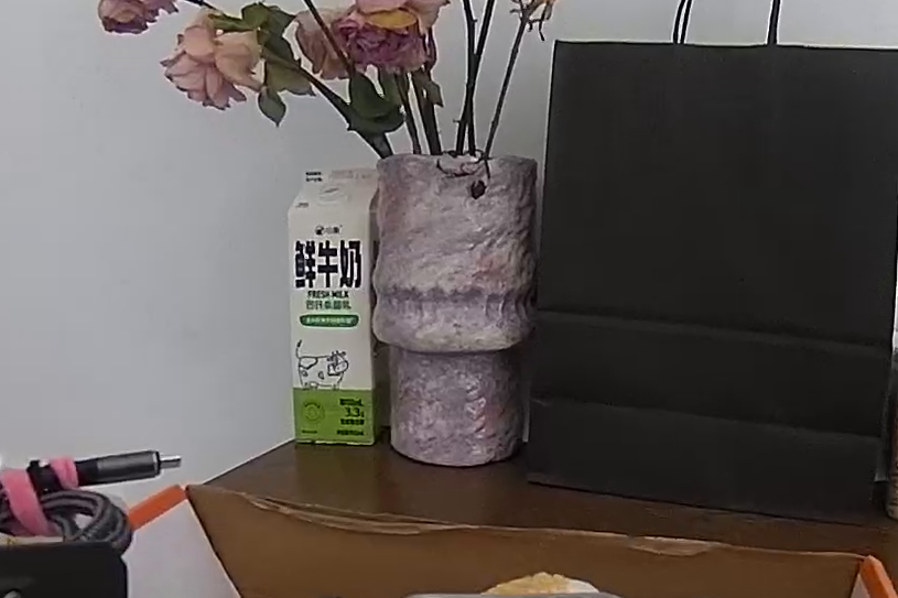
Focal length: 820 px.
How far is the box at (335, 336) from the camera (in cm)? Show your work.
Real size ≈ 23.1 cm
Opposite edges: (329, 172), (339, 442)
Apparent size = sqrt((339 - 329)^2 + (442 - 172)^2) = 270 px
Distance from the camera = focal length * real size / apparent size = 820 * 23.1 / 270 = 70.2 cm
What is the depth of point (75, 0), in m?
0.81
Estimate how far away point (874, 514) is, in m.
0.55
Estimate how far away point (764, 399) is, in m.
0.55
